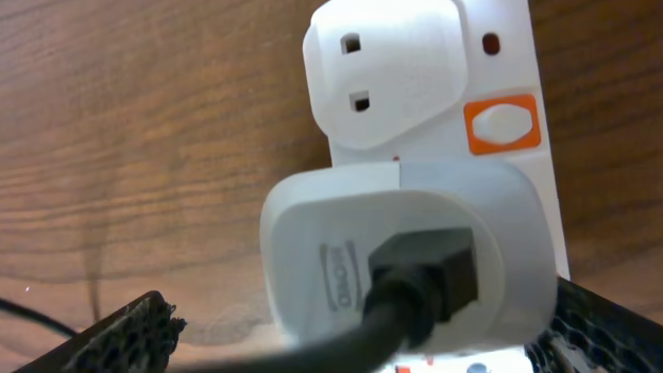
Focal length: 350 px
Input: Point to the orange switch, then give the depth in metres.
Output: column 503, row 121, 0.10 meters
Input: what is distance of the white adapter near column 335, row 224 to the camera
No need to be exact.
Output: 0.08 meters.
